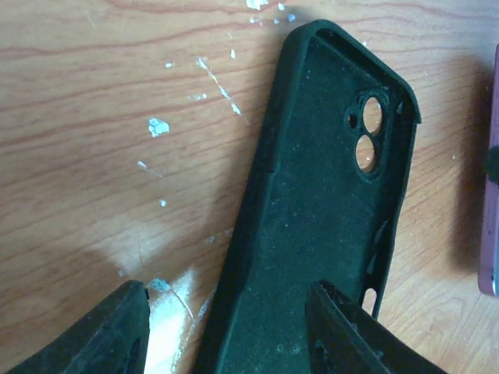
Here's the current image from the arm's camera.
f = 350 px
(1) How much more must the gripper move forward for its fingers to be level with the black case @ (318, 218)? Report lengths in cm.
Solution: 4.2
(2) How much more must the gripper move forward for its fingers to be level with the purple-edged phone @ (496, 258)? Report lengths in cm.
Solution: 8.4
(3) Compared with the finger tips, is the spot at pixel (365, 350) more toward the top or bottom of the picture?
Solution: bottom
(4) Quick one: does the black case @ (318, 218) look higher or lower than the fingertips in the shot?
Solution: higher
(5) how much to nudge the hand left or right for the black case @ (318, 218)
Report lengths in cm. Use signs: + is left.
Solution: -3.4
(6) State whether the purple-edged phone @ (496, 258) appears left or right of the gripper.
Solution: right
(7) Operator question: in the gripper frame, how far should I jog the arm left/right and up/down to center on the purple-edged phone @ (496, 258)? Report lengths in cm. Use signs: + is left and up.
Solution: (-14.8, -5.1)
